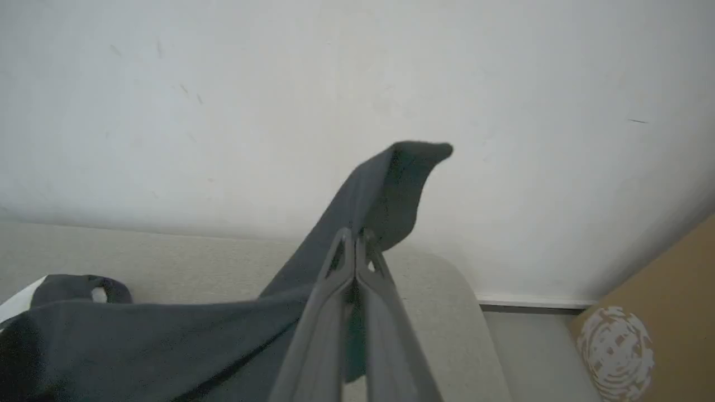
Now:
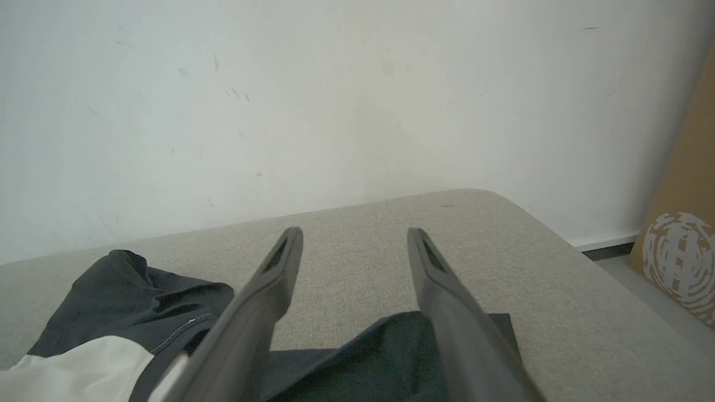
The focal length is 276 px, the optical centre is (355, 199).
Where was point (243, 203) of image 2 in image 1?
[192, 202]
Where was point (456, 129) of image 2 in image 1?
[445, 186]
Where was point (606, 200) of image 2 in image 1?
[572, 273]
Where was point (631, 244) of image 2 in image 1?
[579, 310]
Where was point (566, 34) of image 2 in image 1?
[609, 123]
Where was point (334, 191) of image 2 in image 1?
[296, 212]
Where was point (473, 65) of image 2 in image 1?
[487, 129]
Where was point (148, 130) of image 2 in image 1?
[76, 108]
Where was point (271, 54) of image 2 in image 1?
[234, 57]
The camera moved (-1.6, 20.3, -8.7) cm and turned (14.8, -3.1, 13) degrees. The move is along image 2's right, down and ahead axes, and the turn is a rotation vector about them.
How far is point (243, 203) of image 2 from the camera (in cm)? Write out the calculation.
In image 1: (192, 202)
Lens distortion: small
With the camera's turn undone = (192, 202) rotated by (-14.8, 3.1, -13) degrees = (216, 310)
Shift in y = 310 - 203 = 107 px
Pixels from centre = 310 - 199 = 111 px
Depth = (focal length × move down - pixels from centre × move ahead) / shift = (276 × 20.3 - 111 × (-8.7)) / 107 = (5602.8 - (-965.7)) / 107 = 6568.5 / 107 = 61.4 cm
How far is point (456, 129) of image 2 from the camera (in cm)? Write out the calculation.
In image 1: (445, 186)
Lens distortion: small
With the camera's turn undone = (445, 186) rotated by (-14.8, 3.1, -13) degrees = (466, 235)
Shift in y = 235 - 129 = 106 px
Pixels from centre = 235 - 199 = 36 px
Depth = (focal length × move down - pixels from centre × move ahead) / shift = (276 × 20.3 - 36 × (-8.7)) / 106 = (5602.8 - (-313.2)) / 106 = 5916 / 106 = 55.8 cm
